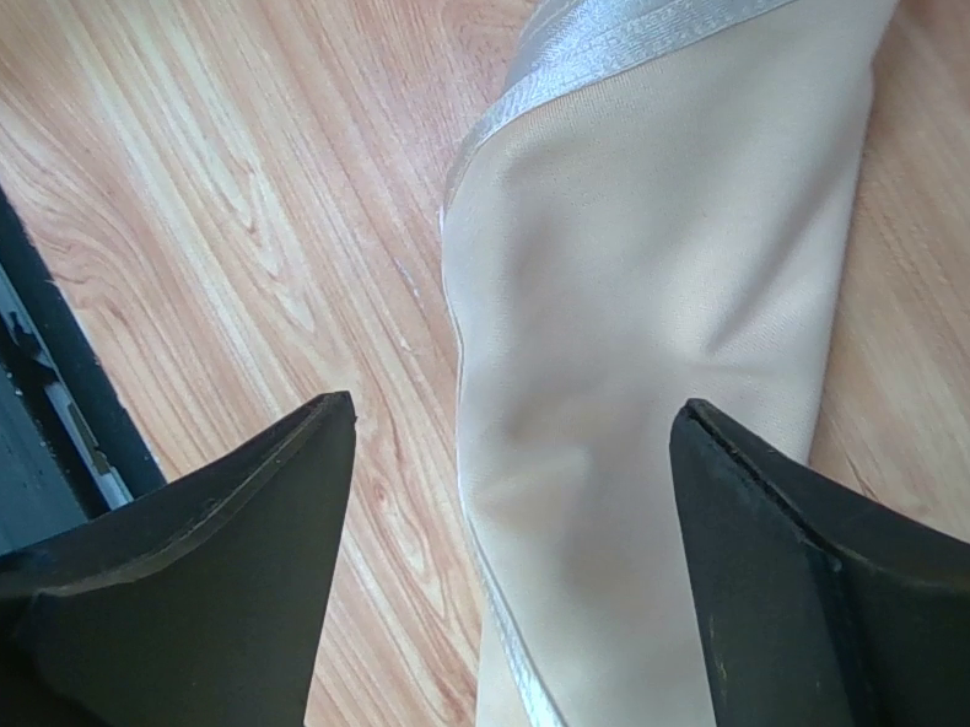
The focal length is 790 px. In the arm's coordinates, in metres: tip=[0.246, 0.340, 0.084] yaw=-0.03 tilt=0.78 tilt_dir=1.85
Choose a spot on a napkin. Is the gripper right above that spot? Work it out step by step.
Napkin: pixel (640, 307)
Where the gripper would land: (577, 356)
Gap right in the picture: about 0.016 m
Gap up in the picture: about 0.013 m
Picture right, in the arm's axes = (cos(yaw), sin(yaw)) = (cos(-0.03), sin(-0.03)) = (1.000, -0.030)
Picture up, in the arm's axes = (-sin(yaw), cos(yaw)) = (0.030, 1.000)
Move = gap right * picture right + gap up * picture up = 0.016 * (1.000, -0.030) + 0.013 * (0.030, 1.000) = (0.016, 0.013) m
Target = tip + move = (0.246, 0.340) + (0.016, 0.013) = (0.262, 0.353) m
Distance to move = sqrt(0.016^2 + 0.013^2) = 0.021 m
Lined up (within 0.02 m)? 0.021 >= 0.02, so no
